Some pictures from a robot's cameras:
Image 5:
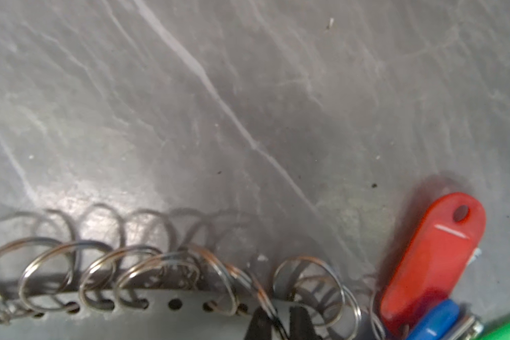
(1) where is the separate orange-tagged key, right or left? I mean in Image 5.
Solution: right
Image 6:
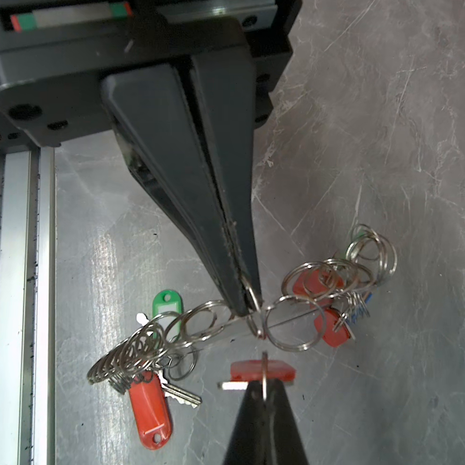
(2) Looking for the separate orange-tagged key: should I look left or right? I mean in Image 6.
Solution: left
